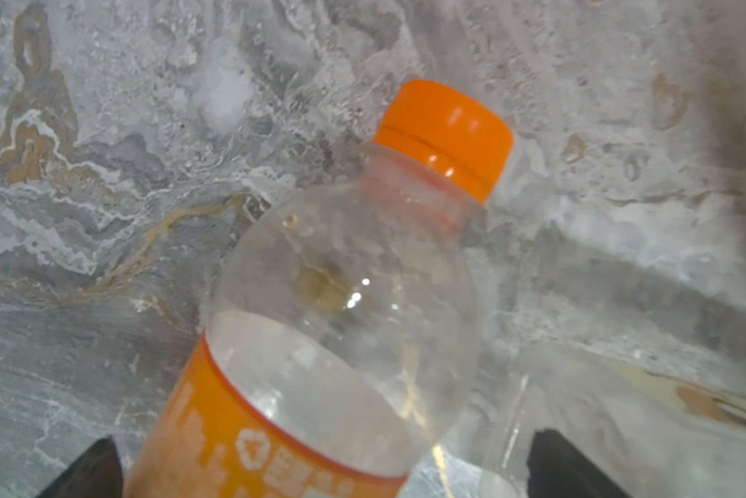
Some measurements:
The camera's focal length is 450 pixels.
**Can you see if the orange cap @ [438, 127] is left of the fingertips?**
No

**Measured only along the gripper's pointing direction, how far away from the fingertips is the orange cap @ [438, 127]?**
Around 3.0 centimetres

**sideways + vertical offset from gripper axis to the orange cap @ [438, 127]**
Right by 2.5 centimetres and up by 5.9 centimetres

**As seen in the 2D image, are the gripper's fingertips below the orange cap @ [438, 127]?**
Yes

